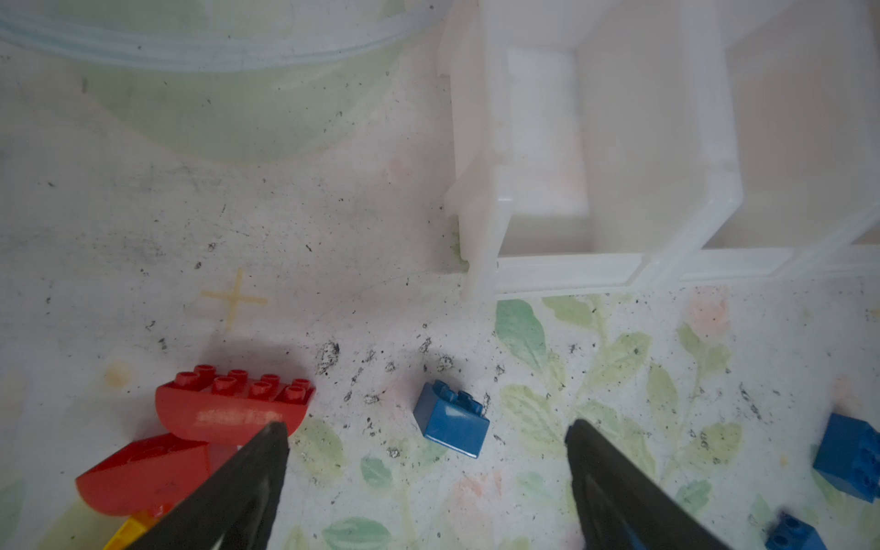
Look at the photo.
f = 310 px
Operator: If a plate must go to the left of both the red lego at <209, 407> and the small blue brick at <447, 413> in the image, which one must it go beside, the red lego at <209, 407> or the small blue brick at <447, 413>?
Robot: The red lego.
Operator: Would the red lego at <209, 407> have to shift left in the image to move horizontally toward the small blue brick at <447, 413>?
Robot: No.
